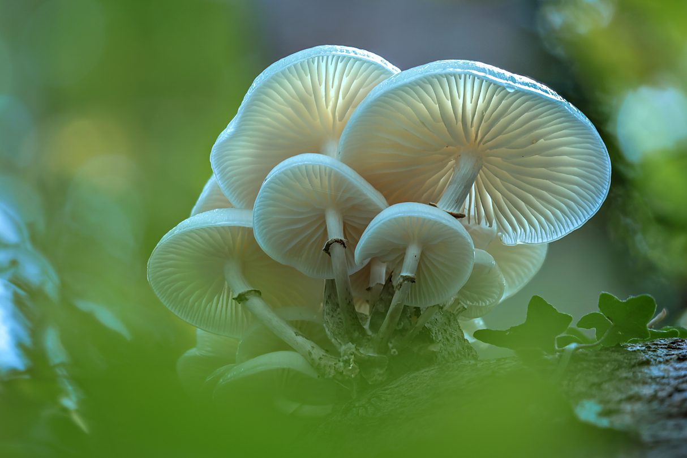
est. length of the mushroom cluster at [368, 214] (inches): 4
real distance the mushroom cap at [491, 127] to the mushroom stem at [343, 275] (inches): 2
